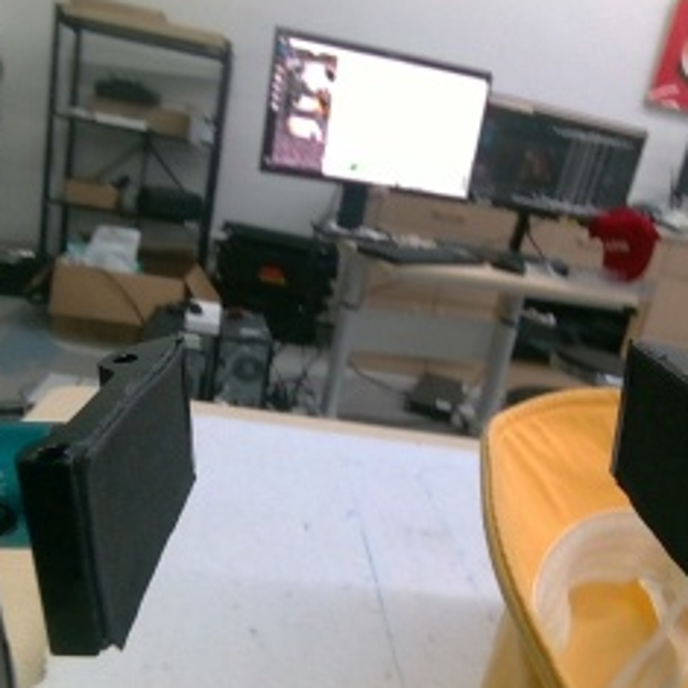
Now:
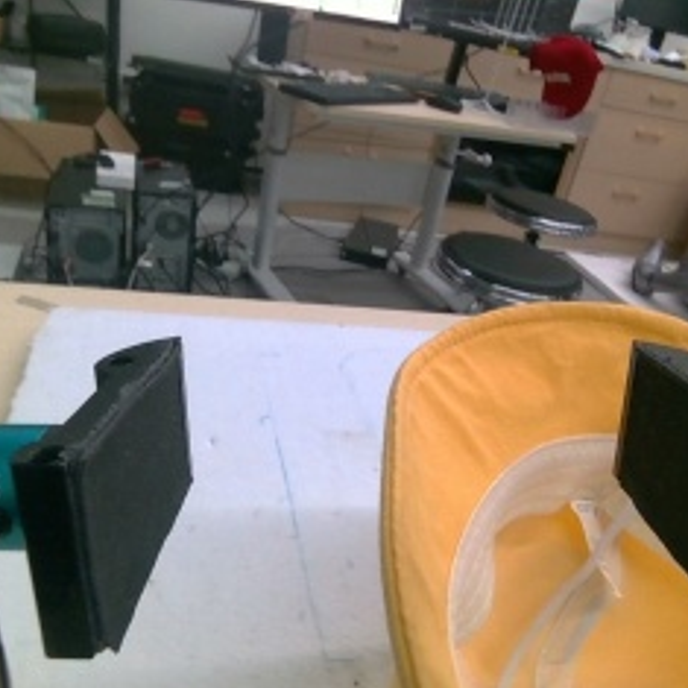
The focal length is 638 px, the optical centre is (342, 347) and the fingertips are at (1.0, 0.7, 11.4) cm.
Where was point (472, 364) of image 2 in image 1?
[547, 432]
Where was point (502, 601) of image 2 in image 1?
[578, 667]
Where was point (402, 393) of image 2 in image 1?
[492, 440]
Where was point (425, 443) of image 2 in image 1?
[511, 482]
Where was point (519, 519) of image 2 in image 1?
[592, 584]
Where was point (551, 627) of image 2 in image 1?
out of view
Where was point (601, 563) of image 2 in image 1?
[670, 636]
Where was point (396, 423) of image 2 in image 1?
[490, 461]
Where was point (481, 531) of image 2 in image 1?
[558, 568]
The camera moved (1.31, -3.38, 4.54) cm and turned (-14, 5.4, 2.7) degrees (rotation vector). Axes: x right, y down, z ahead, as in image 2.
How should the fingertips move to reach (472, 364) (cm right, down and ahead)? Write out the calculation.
In image 1: (547, 432)
Lens distortion: small
Corrected for the turn = (547, 432) rotated by (14, -5.4, -2.7) degrees = (482, 267)
Disparity in y = 267 - 364 = -97 px
Pixels from centre = 267 - 347 = -80 px
Depth = (focal length · move down - pixels from centre · move ahead) / disparity = (638 · (-3.38) - (-80) · 4.54) / (-97) = (-2156.44 - (-363.2)) / (-97) = -1793.24 / (-97) = 18.5 cm
Right of the camera = (x - centre x) · depth / focal length = (472 - 342) · 18.5 / 638 = 3.8 cm
Down from the camera = (y - centre y) · depth / focal length = (364 - 347) · 18.5 / 638 = 0.5 cm
From the fingertips = (right, down, depth) - fingertips = (3.8, 0.5, 18.5) - (1.0, 0.7, 11.4) = (2.8, -0.2, 7.1) cm
Would the fingertips close on that exact spot? no
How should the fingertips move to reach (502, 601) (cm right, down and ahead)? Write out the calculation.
In image 1: (578, 667)
Lens distortion: small
Corrected for the turn = (578, 667) rotated by (14, -5.4, -2.7) degrees = (505, 475)
Disparity in y = 475 - 601 = -126 px
Pixels from centre = 475 - 347 = 128 px
Depth = (focal length · move down - pixels from centre · move ahead) / disparity = (638 · (-3.38) - 128 · 4.54) / (-126) = (-2156.44 - 581.12) / (-126) = -2737.56 / (-126) = 21.7 cm
Right of the camera = (x - centre x) · depth / focal length = (502 - 342) · 21.7 / 638 = 5.4 cm
Down from the camera = (y - centre y) · depth / focal length = (601 - 347) · 21.7 / 638 = 8.6 cm
From the fingertips = (right, down, depth) - fingertips = (5.4, 8.6, 21.7) - (1.0, 0.7, 11.4) = (4.4, 7.9, 10.3) cm
Would the fingertips close on that exact spot? no
